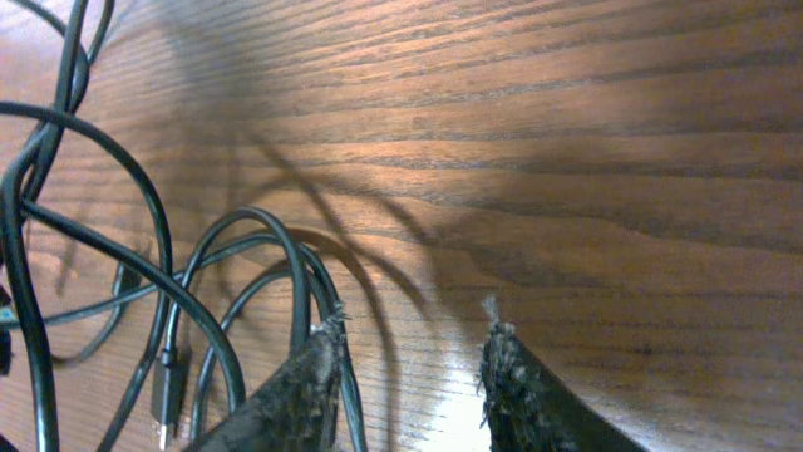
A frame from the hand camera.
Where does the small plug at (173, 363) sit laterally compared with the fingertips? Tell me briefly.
Best guess: 10.4 centimetres left.
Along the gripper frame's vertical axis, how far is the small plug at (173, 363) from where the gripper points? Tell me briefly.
Shift 6.6 centimetres down.
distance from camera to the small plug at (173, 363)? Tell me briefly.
Its depth is about 18.8 centimetres.
